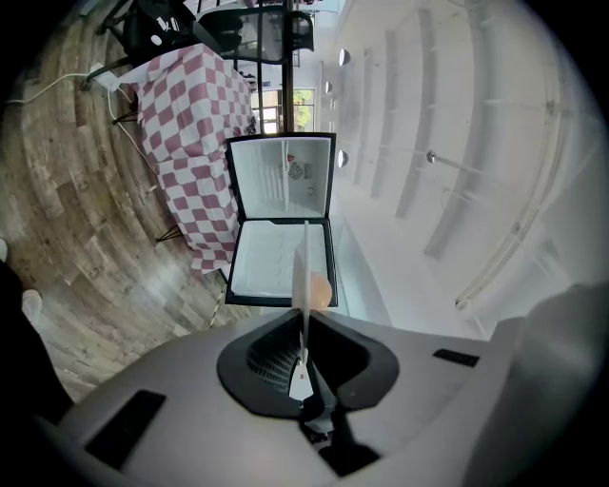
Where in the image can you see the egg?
[319,290]

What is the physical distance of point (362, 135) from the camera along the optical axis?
3.393 meters

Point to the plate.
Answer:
(302, 277)

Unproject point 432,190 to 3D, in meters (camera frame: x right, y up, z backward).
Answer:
(2.628, 1.029, -2.281)

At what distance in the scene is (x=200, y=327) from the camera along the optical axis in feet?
4.019

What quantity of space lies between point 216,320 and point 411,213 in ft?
14.186

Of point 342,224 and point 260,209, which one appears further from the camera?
point 342,224

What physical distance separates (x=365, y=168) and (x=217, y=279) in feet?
15.389

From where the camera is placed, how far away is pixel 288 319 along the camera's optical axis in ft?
0.294

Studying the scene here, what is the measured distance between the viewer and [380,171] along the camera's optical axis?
3511 mm

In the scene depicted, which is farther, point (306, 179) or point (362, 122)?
point (362, 122)

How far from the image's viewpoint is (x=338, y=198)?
4.140m

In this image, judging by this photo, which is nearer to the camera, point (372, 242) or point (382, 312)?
point (382, 312)

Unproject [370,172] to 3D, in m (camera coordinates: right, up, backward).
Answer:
(1.998, 2.060, -3.873)

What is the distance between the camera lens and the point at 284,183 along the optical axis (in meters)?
0.677

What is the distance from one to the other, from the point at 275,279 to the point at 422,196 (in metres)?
3.567

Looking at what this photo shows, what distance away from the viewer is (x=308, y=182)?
0.821 m

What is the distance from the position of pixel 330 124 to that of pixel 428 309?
495.5 cm

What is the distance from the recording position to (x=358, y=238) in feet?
9.503
